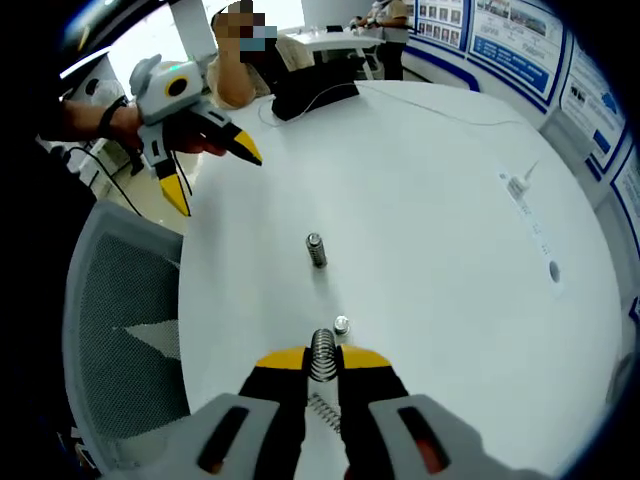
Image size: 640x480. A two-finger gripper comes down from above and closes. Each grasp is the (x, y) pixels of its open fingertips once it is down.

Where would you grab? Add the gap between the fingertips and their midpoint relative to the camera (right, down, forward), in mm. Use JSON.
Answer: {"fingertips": [[300, 258], [334, 249]], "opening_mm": 37, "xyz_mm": [-7, 6, 220]}

